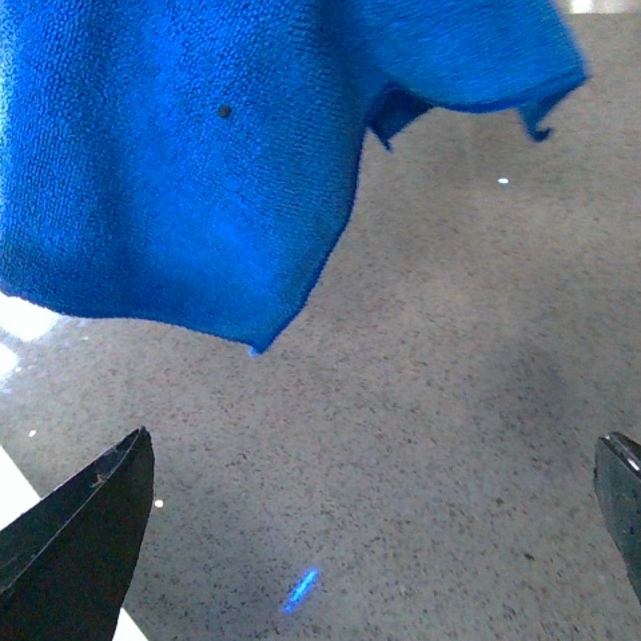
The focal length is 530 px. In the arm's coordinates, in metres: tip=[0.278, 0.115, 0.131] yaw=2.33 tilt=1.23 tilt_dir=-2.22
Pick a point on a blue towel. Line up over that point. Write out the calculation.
Blue towel: at (176, 139)
Going straight down, the gripper lands at: (514, 632)
Offset right in the image: about -0.064 m
Offset up in the image: about 0.130 m
Image right, in the arm's axes = (cos(yaw), sin(yaw)) = (cos(2.33), sin(2.33)) = (-0.688, 0.725)
Image up, in the arm's axes = (-sin(yaw), cos(yaw)) = (-0.725, -0.688)
Move = offset right * image right + offset up * image up = -0.064 * (-0.688, 0.725) + 0.130 * (-0.725, -0.688) = (-0.050, -0.136) m
New position = tip + move = (0.278, 0.115) + (-0.050, -0.136) = (0.228, -0.021) m
Distance to move = sqrt((-0.050)^2 + (-0.136)^2) = 0.145 m
Lined up before moving (within 0.02 m)? 0.145 >= 0.02, so no
